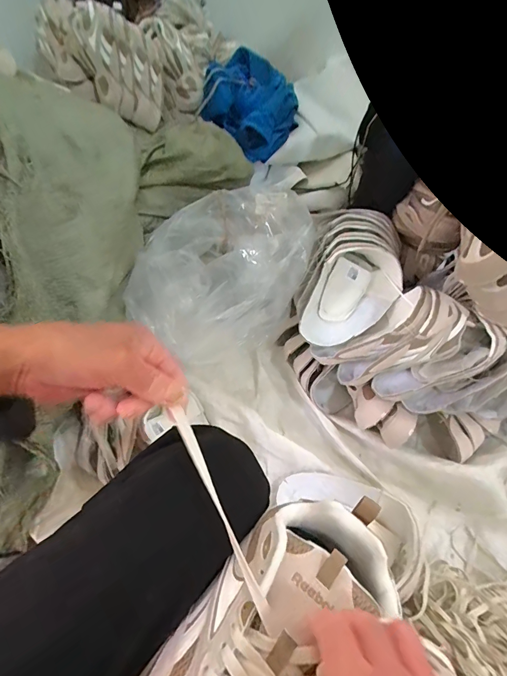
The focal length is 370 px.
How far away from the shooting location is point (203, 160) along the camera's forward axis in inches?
36.63

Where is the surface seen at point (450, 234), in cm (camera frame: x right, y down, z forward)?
(37.2, -19.6, 70.3)

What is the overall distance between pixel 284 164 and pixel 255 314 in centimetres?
75.4

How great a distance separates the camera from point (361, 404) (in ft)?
2.204

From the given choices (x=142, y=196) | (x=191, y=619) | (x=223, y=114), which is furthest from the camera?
(x=223, y=114)

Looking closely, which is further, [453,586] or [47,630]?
[453,586]

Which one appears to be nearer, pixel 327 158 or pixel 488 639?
pixel 488 639

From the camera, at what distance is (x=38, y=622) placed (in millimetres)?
244

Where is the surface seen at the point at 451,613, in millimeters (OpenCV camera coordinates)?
(282, 393, 530)

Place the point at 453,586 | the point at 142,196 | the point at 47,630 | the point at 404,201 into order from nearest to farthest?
the point at 47,630 → the point at 453,586 → the point at 404,201 → the point at 142,196

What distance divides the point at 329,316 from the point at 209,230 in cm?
34.6

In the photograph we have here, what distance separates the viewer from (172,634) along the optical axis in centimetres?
26.9

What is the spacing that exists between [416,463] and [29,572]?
0.597 metres

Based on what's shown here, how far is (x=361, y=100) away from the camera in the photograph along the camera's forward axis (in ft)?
3.716

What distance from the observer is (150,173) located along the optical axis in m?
0.925

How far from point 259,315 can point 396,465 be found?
0.374 meters

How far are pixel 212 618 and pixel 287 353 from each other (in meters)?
0.553

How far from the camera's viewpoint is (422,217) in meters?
0.708

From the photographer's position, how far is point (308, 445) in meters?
0.748

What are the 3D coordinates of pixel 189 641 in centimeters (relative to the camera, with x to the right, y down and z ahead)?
(-4.3, 20.7, 25.4)

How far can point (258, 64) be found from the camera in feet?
3.942

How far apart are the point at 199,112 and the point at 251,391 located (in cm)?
87.7

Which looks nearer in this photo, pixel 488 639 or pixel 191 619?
pixel 191 619
